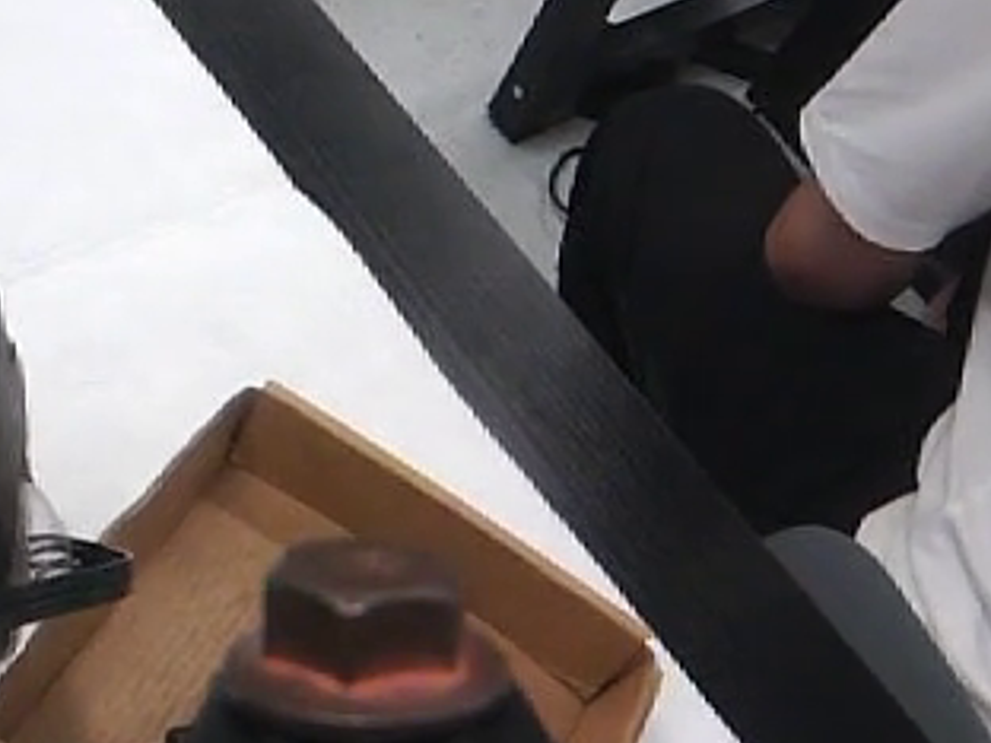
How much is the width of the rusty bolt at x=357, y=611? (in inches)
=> Roughly 0.5 inches
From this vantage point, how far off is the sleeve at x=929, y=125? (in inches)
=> Roughly 27.3 inches
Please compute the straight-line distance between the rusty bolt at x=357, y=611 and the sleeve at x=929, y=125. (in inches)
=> Roughly 25.6 inches
